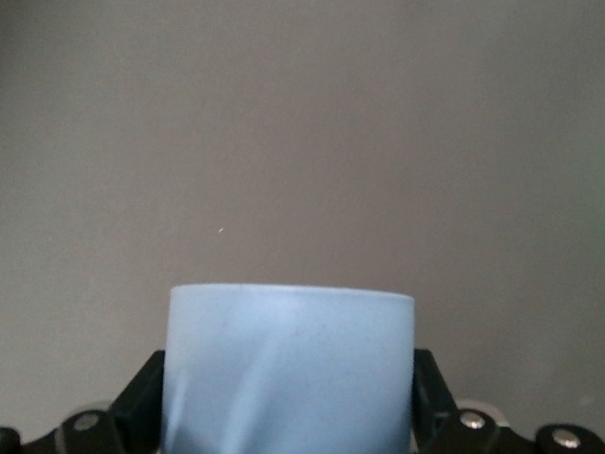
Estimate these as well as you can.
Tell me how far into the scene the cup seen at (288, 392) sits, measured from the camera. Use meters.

It's about 0.109 m away.

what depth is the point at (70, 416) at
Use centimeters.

It's 11.5 cm away.

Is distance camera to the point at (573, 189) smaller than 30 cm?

No.

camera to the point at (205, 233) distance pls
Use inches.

Its depth is about 21.8 in.

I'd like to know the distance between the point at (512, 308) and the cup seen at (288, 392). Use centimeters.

It's about 52.9 cm.

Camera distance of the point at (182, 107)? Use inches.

Its depth is about 20.4 in.

